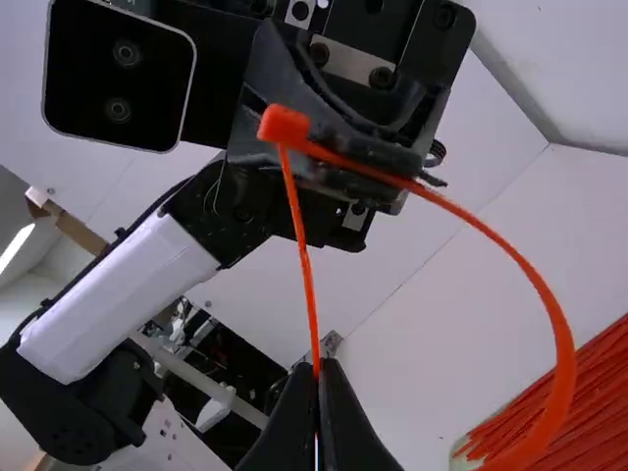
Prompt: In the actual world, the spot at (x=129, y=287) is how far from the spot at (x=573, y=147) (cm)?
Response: 83 cm

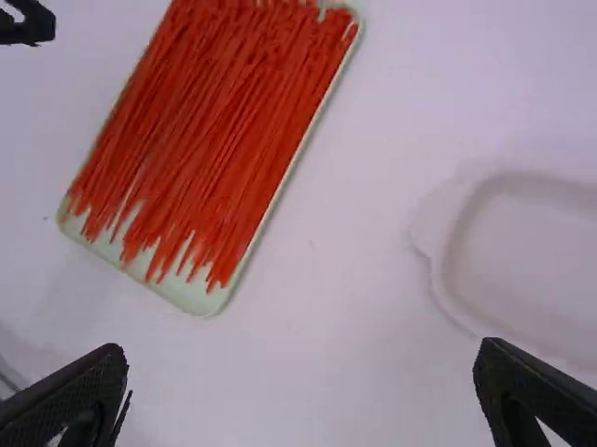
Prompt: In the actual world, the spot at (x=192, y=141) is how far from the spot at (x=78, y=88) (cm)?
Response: 22 cm

